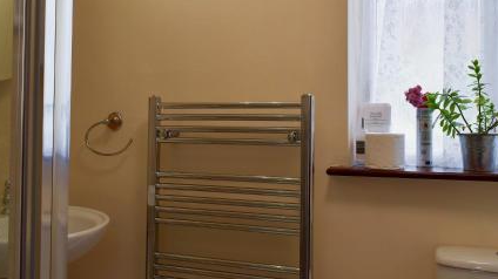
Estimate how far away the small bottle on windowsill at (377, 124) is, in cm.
172.3
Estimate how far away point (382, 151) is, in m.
1.62
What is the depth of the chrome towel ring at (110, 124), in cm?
199.8
